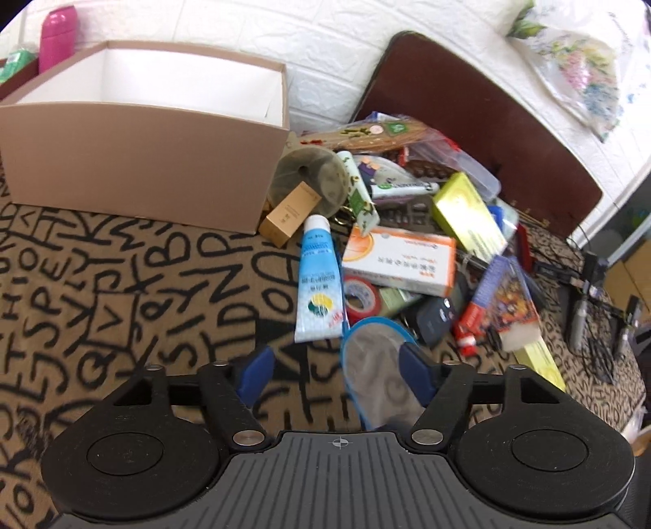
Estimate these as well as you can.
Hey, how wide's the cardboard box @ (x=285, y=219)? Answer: Approximately 3.1 centimetres.
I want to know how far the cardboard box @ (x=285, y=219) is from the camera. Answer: About 29.1 centimetres from the camera.
